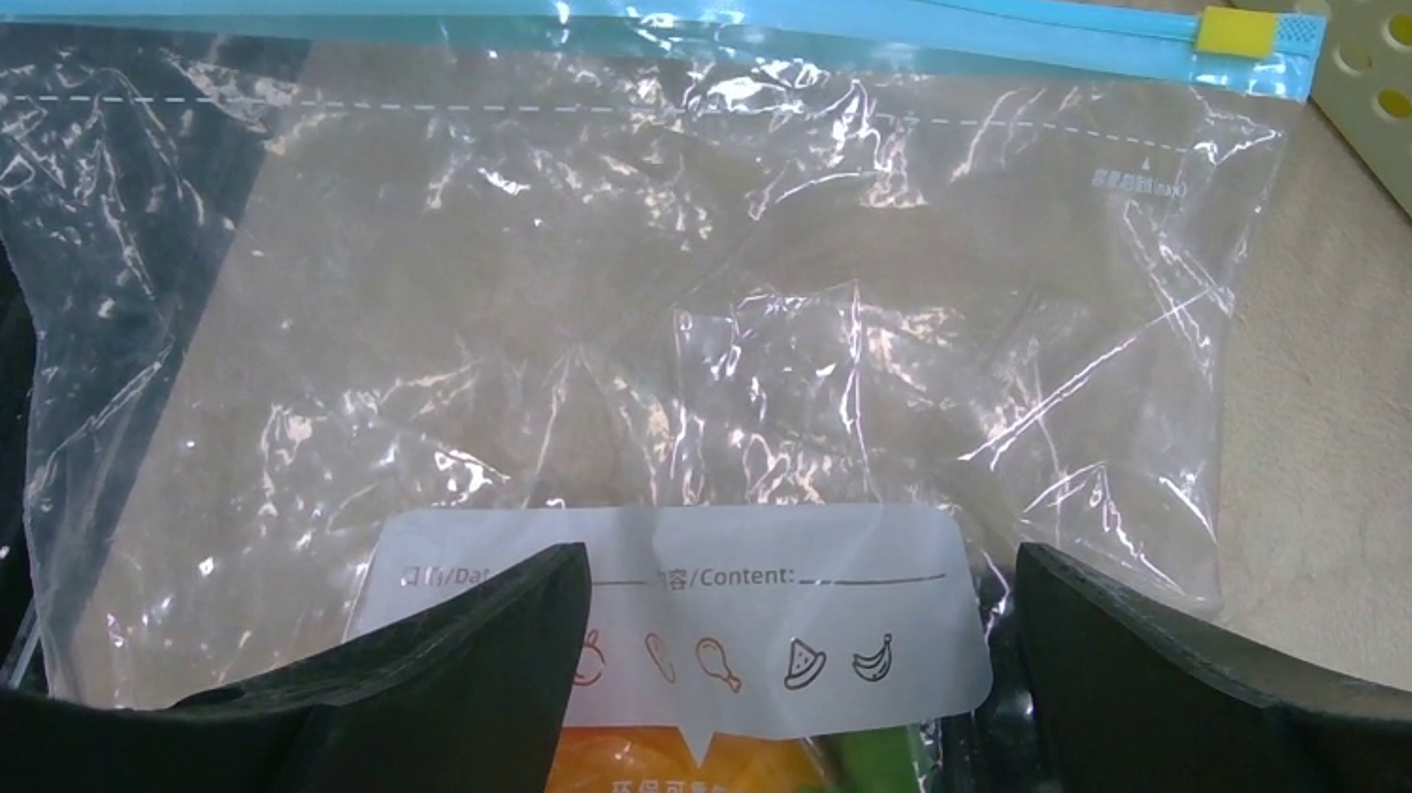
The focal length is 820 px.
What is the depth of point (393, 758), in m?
0.076
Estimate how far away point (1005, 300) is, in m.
0.208
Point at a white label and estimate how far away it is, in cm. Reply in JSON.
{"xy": [785, 624], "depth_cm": 14.1}
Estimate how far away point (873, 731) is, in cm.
14.0
